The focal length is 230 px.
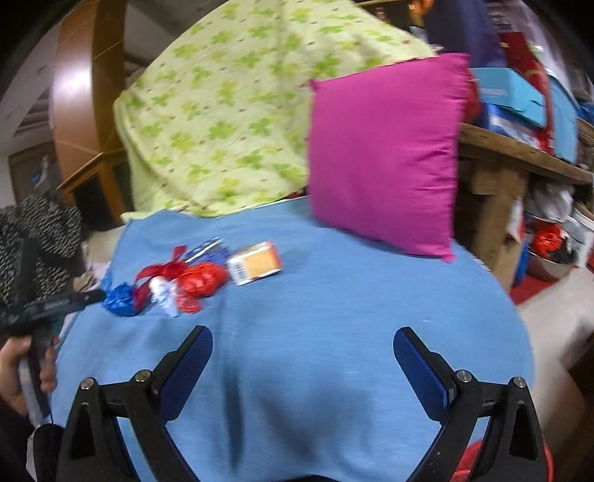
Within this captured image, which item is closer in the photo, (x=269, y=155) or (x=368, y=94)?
(x=368, y=94)

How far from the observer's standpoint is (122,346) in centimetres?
30.3

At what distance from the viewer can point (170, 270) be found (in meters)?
0.383

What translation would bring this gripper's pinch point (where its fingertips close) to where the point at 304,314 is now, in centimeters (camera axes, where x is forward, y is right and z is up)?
(19.0, 0.4, -3.9)

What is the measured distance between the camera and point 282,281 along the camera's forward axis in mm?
388

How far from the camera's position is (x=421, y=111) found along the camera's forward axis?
0.253 metres

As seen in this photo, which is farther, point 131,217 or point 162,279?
point 131,217

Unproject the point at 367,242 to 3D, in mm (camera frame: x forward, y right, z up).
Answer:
(451, 136, 40)

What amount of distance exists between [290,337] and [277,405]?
95mm

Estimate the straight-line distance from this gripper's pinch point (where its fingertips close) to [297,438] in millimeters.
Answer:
144

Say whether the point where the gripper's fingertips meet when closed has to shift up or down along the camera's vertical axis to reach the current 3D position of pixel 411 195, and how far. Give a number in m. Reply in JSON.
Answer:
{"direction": "up", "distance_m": 0.139}

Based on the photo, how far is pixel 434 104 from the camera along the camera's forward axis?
0.772 feet

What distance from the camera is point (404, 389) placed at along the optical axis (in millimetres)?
204

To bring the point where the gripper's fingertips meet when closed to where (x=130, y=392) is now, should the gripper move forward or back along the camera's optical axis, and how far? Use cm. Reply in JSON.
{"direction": "back", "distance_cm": 7.7}

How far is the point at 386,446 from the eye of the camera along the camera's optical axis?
6.24 inches

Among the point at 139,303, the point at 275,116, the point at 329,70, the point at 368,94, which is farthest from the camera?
the point at 275,116

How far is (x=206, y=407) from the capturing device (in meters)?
0.209

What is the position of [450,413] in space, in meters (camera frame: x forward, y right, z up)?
(0.054, 0.052, -0.053)

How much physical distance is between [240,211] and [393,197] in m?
0.583

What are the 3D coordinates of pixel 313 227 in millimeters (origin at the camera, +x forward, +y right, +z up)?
(544, 31, 81)

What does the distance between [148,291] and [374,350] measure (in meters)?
0.425

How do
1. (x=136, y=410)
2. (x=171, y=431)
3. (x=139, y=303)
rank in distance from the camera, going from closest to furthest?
(x=136, y=410)
(x=171, y=431)
(x=139, y=303)

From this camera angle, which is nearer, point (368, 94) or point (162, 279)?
point (368, 94)

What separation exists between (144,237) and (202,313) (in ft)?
1.611

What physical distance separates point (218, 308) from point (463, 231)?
2.225 ft

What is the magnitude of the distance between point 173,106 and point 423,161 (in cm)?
111.9

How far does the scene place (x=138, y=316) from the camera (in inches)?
14.69
